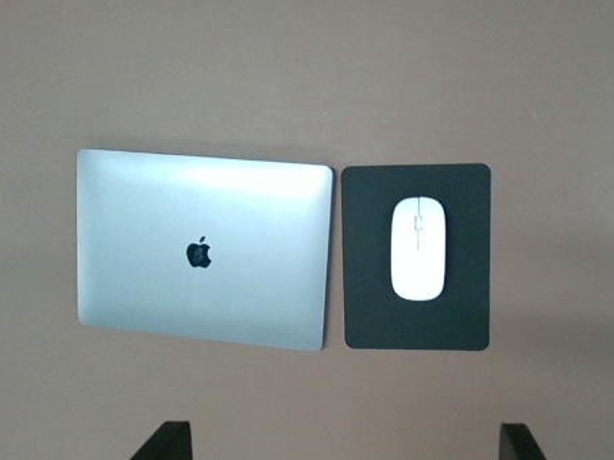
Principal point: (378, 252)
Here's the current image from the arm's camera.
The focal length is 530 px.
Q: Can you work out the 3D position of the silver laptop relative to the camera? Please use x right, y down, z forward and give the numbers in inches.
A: (-7.8, -0.2, 23.8)
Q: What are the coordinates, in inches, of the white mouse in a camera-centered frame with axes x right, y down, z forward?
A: (1.8, -1.5, 22.3)
